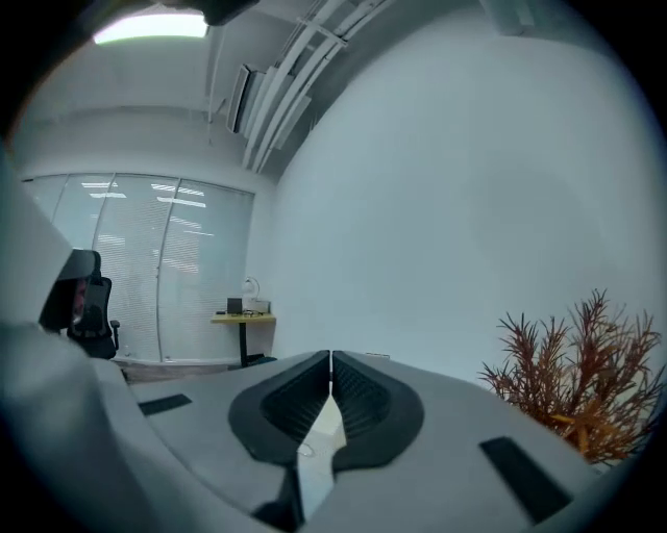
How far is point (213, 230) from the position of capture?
5.525ft

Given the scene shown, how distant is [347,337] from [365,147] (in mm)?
904

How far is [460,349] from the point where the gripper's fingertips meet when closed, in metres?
0.395

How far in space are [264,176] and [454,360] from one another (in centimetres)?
282.1

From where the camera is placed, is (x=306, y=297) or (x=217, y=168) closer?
(x=306, y=297)

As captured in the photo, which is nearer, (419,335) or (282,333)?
(419,335)

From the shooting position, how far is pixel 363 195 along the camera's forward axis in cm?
64.0

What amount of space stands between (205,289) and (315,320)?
161.1 centimetres

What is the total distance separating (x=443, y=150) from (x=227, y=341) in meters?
2.455

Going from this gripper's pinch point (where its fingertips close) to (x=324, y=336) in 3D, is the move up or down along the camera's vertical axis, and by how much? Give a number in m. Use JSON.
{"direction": "down", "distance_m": 0.279}

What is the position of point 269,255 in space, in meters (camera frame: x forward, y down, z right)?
(1.909, -0.211, -0.810)

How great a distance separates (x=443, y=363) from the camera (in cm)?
32.5

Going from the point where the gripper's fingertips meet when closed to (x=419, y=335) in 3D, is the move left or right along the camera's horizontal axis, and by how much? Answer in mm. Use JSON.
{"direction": "right", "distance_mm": 251}

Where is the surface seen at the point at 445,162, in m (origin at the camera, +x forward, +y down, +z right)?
(0.354, -0.328, 0.336)

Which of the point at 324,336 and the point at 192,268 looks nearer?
the point at 324,336

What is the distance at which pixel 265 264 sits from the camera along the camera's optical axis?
2019mm

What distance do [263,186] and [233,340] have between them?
219.8 centimetres

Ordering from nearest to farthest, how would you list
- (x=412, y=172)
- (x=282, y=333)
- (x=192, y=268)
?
(x=412, y=172), (x=282, y=333), (x=192, y=268)

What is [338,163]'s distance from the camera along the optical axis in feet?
2.737

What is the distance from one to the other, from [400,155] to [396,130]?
0.153 m

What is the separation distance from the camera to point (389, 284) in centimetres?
50.2

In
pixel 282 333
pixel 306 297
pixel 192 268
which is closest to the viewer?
pixel 306 297

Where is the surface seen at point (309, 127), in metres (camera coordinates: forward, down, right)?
(1.628, -1.913, -0.319)

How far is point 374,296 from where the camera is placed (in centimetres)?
54.6

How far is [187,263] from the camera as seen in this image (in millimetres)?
1480

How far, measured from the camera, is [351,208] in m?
0.695

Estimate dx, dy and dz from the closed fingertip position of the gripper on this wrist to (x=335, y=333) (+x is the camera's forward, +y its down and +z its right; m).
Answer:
(0.603, 0.236, 0.016)
